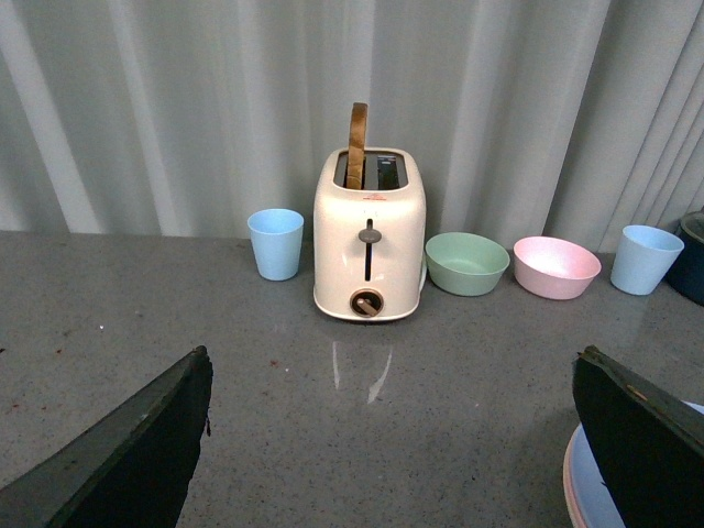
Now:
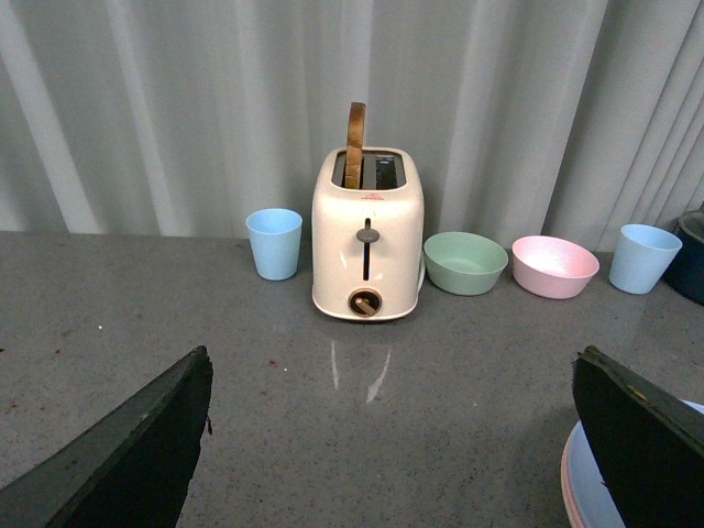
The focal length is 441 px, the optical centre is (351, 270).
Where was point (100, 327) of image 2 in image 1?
[101, 327]
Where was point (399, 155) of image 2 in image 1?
[401, 156]
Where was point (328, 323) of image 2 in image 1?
[329, 324]
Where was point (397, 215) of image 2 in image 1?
[399, 215]
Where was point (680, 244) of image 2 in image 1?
[682, 245]
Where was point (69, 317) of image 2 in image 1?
[71, 317]
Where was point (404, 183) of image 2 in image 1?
[406, 183]
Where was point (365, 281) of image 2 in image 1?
[367, 281]
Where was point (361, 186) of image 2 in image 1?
[363, 186]
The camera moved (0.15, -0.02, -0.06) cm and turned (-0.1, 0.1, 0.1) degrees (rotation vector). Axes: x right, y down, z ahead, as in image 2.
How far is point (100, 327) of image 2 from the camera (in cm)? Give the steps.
Match in image 1: (101, 327)
Lens distortion: small
Without the rotation = (101, 327) rotated by (0.1, -0.1, -0.1) degrees = (100, 327)
Shift in x = 100 - 100 = 0 px, too small to triangulate
Depth ≈ 53.8 cm
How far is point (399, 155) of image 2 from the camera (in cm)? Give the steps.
Match in image 1: (401, 156)
Lens distortion: small
Without the rotation = (401, 156) rotated by (0.1, -0.1, -0.1) degrees = (400, 155)
Shift in x = 400 - 399 = 1 px, too small to triangulate
Depth ≈ 62.0 cm
